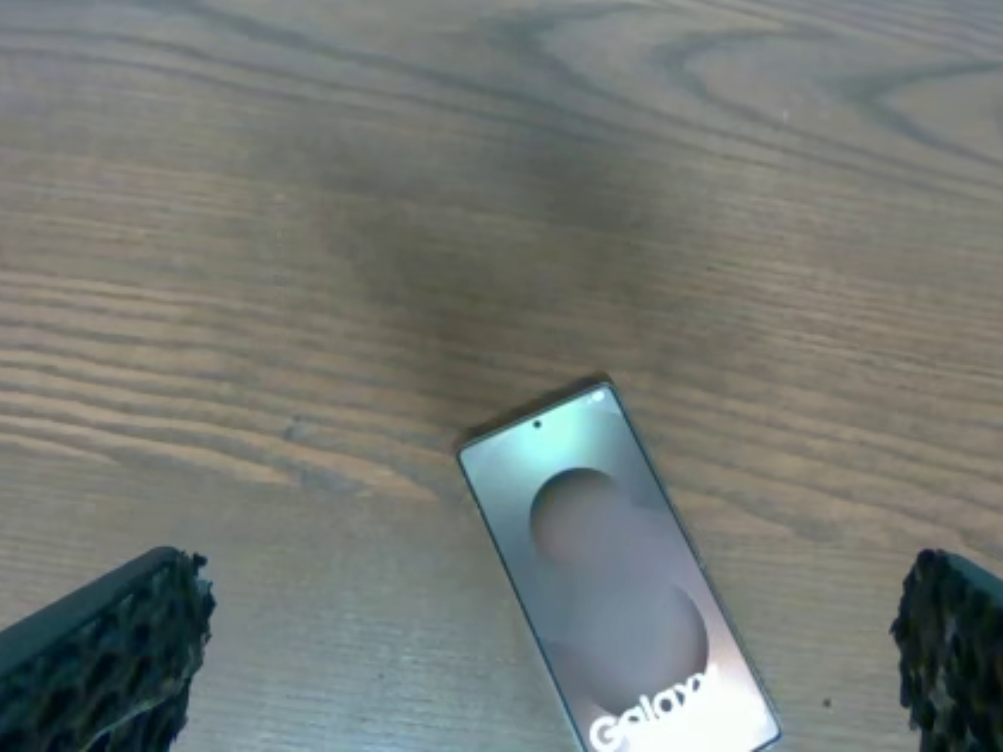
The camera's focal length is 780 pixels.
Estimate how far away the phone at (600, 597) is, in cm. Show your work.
Physical span ≈ 7.4 cm
Endpoints: (533, 629), (692, 554)
Apparent span = sqrt((692 - 533)^2 + (629 - 554)^2) = 176 px
Depth = focal length * physical span / apparent span = 780 * 7.4 / 176 = 32.8 cm
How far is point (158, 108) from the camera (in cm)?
38.9
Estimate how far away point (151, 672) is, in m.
0.082
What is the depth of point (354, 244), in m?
0.375
